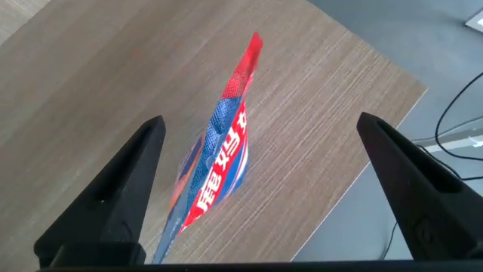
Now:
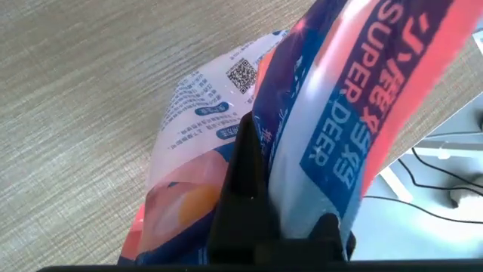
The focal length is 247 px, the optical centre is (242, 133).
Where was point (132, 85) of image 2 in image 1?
[170, 177]
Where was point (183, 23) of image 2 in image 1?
[190, 133]
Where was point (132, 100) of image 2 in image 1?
[172, 186]
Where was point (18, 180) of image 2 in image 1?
hidden
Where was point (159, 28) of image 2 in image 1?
[178, 140]
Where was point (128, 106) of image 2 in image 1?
[170, 191]
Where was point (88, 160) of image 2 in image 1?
[154, 230]
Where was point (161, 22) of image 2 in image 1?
[178, 136]
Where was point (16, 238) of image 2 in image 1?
out of view
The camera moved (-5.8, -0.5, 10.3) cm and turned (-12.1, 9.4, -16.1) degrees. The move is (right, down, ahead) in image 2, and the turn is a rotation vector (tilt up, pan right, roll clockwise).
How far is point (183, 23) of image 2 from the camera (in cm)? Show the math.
Same point in image 1: (190, 133)
Lens distortion: small
Corrected for the turn = (190, 133) rotated by (12.1, -9.4, 16.1) degrees = (154, 57)
Disparity in y = 57 - 23 = 34 px
Pixels from centre = 57 - 133 = -76 px
Depth = (focal length * move down - pixels from centre * move ahead) / disparity = (247 * (-0.5) - (-76) * 10.3) / 34 = (-123.5 - (-782.8)) / 34 = 659.3 / 34 = 19.4 cm
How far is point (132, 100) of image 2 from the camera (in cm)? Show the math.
Same point in image 1: (172, 186)
Lens distortion: small
Corrected for the turn = (172, 186) rotated by (12.1, -9.4, 16.1) degrees = (122, 107)
Disparity in x = 122 - 132 = -10 px
Pixels from centre = 122 - 242 = -120 px
Depth = (focal length * move right - pixels from centre * move ahead) / disparity = (247 * (-5.8) - (-120) * 10.3) / (-10) = (-1432.6 - (-1236)) / (-10) = -196.6 / (-10) = 19.7 cm
